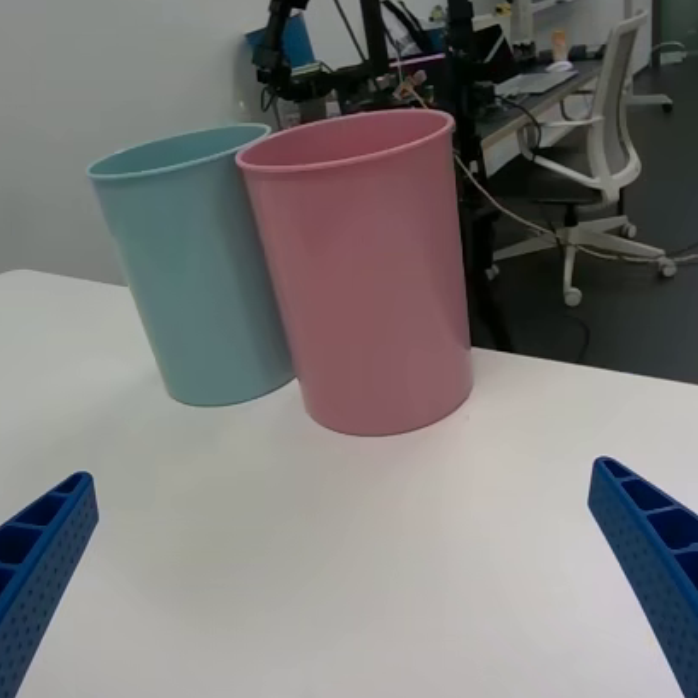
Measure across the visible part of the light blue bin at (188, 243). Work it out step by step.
True size: about 26.3 cm
Edges: (176, 137), (224, 402)
Size in pixels = sqrt((224 - 176)^2 + (402 - 137)^2) = 269 px
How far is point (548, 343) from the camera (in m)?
2.176
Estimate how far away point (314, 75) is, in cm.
134.4
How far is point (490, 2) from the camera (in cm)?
349.4
